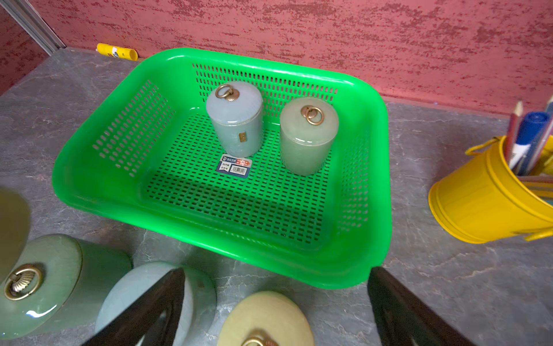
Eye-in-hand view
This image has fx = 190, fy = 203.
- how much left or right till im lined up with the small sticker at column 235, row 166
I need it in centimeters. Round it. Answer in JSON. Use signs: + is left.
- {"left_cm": 7}
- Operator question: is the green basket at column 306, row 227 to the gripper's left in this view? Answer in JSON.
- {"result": false}
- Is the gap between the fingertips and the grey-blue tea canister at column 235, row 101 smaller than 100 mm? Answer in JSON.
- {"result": false}
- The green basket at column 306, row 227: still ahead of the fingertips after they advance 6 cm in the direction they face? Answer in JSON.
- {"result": true}
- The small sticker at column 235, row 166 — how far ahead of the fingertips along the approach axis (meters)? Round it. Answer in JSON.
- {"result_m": 0.23}
